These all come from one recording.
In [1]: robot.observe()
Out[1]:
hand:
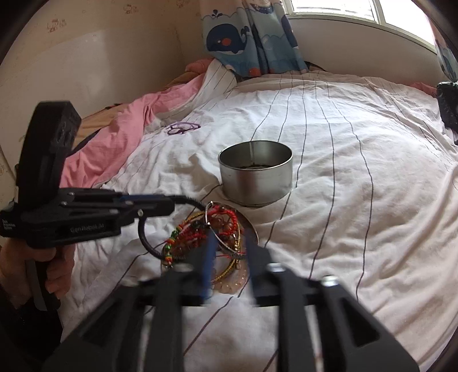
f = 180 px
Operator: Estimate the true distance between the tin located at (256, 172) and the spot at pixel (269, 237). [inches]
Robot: 2.8in
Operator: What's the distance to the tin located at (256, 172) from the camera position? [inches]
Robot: 7.3in
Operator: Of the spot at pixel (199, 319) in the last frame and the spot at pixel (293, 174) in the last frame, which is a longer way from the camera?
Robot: The spot at pixel (293, 174) in the last frame
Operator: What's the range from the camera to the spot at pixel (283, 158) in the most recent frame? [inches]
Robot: 9.3in
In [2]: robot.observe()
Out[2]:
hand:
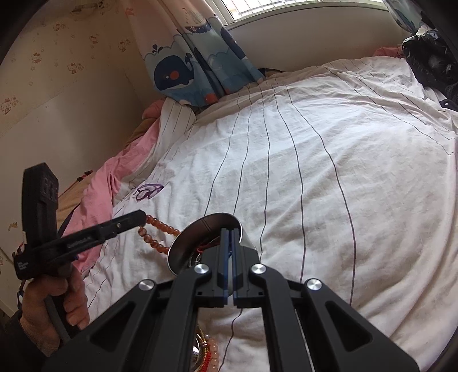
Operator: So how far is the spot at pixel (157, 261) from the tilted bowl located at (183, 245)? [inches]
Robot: 2.5in
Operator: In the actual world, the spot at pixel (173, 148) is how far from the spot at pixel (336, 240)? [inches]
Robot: 25.8in
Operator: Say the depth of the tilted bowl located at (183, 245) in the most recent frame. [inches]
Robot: 8.6in
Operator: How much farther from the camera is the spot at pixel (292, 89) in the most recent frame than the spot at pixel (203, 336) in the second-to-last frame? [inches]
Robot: 18.0in
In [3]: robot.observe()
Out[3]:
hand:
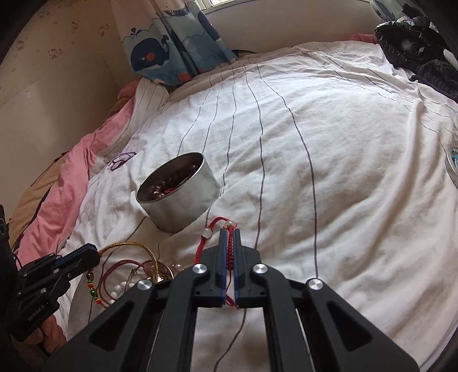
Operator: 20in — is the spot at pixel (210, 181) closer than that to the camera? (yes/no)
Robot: Yes
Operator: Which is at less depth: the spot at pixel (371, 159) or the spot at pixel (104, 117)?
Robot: The spot at pixel (371, 159)
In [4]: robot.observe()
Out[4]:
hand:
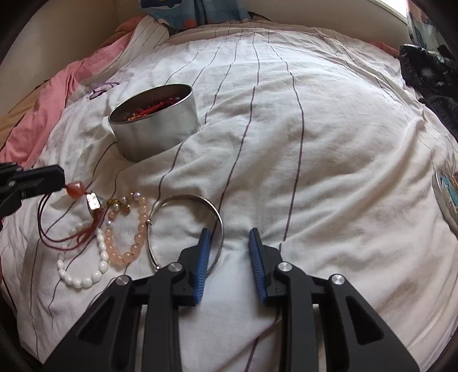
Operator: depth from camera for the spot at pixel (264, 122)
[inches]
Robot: 6.2in
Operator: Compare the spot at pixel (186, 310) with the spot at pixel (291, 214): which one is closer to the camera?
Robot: The spot at pixel (186, 310)
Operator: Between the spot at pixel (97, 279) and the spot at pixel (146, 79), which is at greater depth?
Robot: The spot at pixel (146, 79)
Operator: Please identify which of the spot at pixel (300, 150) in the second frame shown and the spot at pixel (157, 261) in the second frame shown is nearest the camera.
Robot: The spot at pixel (157, 261) in the second frame shown
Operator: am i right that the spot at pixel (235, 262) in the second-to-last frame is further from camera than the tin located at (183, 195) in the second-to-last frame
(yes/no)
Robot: No
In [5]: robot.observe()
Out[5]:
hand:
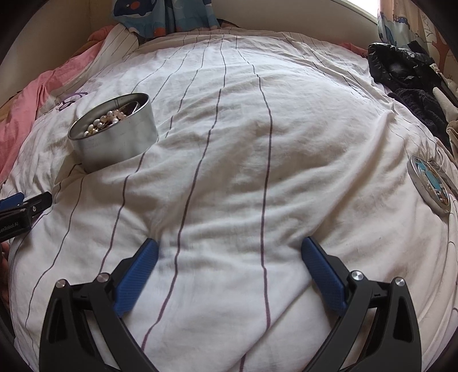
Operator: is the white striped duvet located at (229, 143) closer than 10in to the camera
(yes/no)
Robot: Yes
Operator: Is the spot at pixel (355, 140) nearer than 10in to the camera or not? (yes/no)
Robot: Yes
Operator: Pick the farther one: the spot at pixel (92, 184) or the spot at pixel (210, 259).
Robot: The spot at pixel (92, 184)
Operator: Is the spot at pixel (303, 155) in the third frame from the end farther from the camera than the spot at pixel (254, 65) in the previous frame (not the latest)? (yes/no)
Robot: No
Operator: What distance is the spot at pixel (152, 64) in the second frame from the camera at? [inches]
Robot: 27.8in
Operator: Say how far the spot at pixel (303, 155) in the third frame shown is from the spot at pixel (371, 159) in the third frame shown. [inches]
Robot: 3.0in
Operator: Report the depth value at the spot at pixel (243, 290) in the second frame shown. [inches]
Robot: 2.7in
